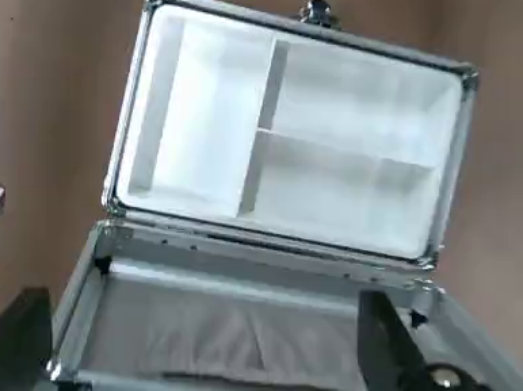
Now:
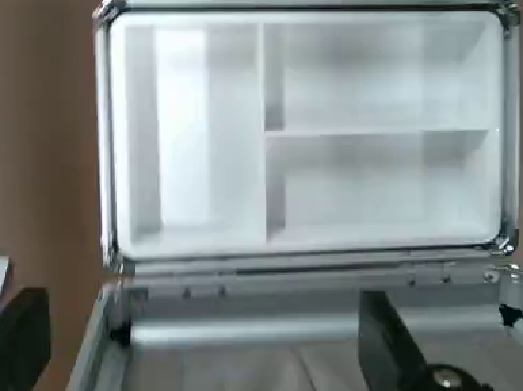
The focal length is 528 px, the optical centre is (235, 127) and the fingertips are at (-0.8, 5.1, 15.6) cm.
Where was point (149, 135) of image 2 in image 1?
[161, 109]
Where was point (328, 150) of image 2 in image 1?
[304, 155]
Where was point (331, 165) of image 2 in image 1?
[303, 168]
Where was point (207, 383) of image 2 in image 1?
[170, 313]
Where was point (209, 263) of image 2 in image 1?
[187, 222]
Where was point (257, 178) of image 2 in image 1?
[241, 164]
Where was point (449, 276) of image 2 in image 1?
[376, 277]
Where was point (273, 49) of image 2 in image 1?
[278, 62]
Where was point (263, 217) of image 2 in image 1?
[238, 197]
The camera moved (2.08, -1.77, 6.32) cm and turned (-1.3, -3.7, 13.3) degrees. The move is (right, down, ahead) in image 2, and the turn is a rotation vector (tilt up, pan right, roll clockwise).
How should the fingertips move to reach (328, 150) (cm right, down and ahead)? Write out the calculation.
Match in image 1: (304, 155)
Lens distortion: small
Corrected for the turn = (304, 155) rotated by (1.3, 3.7, -13.3) degrees = (342, 123)
Shift in y = 123 - 150 = -27 px
Pixels from centre = 123 - 127 = -4 px
Depth = (focal length * move down - pixels from centre * move ahead) / shift = (528 * (-1.77) - (-4) * 6.32) / (-27) = (-934.56 - (-25.28)) / (-27) = -909.28 / (-27) = 33.7 cm
Right of the camera = (x - centre x) * depth / focal length = (328 - 235) * 33.7 / 528 = 5.9 cm
Down from the camera = (y - centre y) * depth / focal length = (150 - 127) * 33.7 / 528 = 1.5 cm
Offset = (right, down, depth) - fingertips = (5.9, 1.5, 33.7) - (-0.8, 5.1, 15.6) = (6.7, -3.6, 18.1) cm
If I closed now, would that point be between the fingertips? no
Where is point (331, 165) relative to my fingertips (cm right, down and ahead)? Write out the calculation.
Match in image 1: (303, 168)
Lens distortion: small
Corrected for the turn = (303, 168) rotated by (1.3, 3.7, -13.3) degrees = (344, 136)
Shift in y = 136 - 165 = -29 px
Pixels from centre = 136 - 127 = 9 px
Depth = (focal length * move down - pixels from centre * move ahead) / shift = (528 * (-1.77) - 9 * 6.32) / (-29) = (-934.56 - 56.88) / (-29) = -991.44 / (-29) = 34.2 cm
Right of the camera = (x - centre x) * depth / focal length = (331 - 235) * 34.2 / 528 = 6.2 cm
Down from the camera = (y - centre y) * depth / focal length = (165 - 127) * 34.2 / 528 = 2.5 cm
Offset = (right, down, depth) - fingertips = (6.2, 2.5, 34.2) - (-0.8, 5.1, 15.6) = (7.0, -2.6, 18.6) cm
If I closed now, would that point be between the fingertips? no
